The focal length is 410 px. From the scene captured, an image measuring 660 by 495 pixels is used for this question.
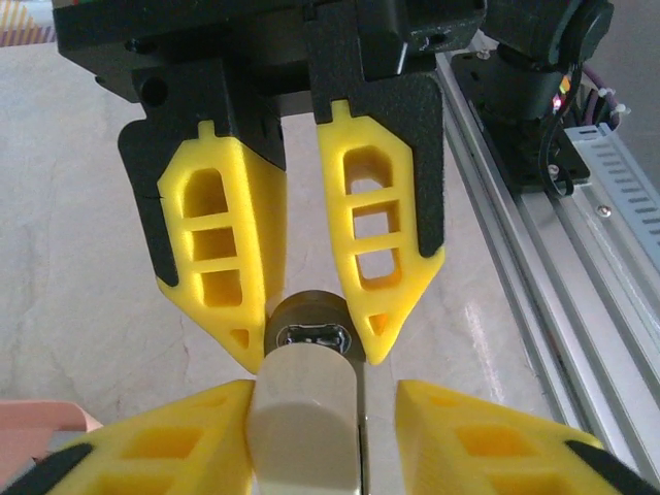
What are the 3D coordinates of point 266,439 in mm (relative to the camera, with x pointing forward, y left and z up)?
(78, 11, -37)

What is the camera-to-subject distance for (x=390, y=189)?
0.086 metres

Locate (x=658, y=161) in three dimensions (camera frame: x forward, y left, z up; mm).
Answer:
(358, -299, 78)

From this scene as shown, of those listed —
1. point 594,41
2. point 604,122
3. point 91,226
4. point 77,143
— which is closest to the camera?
point 594,41

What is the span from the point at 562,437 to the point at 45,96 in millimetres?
581

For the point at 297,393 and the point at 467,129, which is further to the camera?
the point at 467,129

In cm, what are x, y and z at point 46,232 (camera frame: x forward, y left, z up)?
(35.5, 24.5, 1.4)

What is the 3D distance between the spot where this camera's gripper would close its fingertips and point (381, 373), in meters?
0.189

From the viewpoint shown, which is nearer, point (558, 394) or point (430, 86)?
point (430, 86)

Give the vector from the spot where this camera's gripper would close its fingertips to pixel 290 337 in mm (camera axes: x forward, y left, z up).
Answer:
(6, 9, 13)

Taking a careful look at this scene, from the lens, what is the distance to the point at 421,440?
7.3cm

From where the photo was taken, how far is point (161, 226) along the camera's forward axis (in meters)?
0.093

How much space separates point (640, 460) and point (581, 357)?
0.206ft

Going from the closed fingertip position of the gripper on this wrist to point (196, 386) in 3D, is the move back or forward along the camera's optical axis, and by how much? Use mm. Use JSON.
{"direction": "forward", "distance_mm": 181}

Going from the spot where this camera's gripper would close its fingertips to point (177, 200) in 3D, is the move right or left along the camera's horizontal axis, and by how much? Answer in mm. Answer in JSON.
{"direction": "left", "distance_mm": 33}

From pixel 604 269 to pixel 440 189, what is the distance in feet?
0.952

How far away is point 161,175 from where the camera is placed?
0.089 meters

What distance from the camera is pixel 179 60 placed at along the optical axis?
8.9cm

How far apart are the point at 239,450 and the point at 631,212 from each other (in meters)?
0.377

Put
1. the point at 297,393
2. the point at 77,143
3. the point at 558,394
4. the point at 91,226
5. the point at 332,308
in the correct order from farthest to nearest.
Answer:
1. the point at 77,143
2. the point at 91,226
3. the point at 558,394
4. the point at 332,308
5. the point at 297,393

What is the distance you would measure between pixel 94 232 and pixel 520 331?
35.4 centimetres

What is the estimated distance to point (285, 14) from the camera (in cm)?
7.7

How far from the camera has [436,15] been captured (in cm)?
9.6

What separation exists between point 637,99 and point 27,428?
59.3 centimetres

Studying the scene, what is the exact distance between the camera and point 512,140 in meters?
0.369

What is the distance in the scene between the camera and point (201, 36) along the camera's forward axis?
81 millimetres

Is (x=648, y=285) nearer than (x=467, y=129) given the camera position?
Yes
